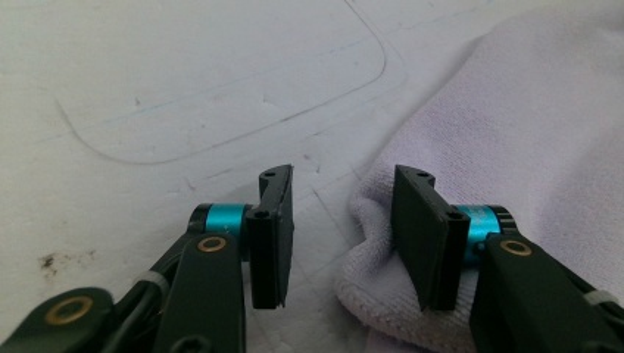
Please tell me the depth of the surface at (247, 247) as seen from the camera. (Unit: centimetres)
About 7 centimetres.

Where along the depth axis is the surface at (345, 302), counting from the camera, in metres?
About 0.09 metres.

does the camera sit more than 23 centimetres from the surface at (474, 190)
No.

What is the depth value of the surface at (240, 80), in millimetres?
About 133 millimetres.

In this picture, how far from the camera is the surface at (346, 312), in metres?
About 0.10 metres.

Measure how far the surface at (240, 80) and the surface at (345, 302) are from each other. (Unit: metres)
About 0.10 metres.

